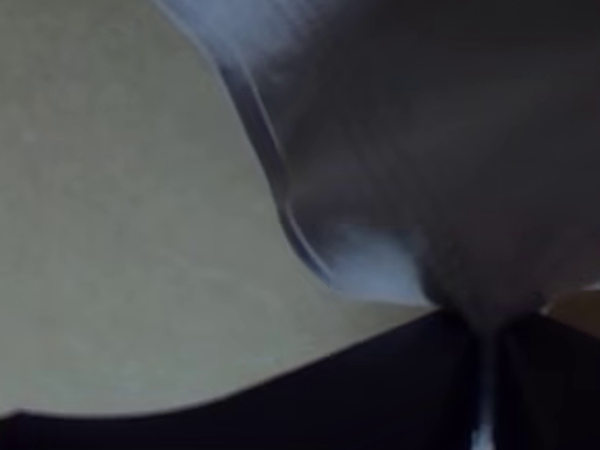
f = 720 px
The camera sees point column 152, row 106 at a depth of 15 cm.
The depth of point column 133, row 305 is 19 cm.
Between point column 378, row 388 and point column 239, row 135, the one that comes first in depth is point column 378, row 388.
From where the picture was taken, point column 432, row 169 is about 13 cm away.
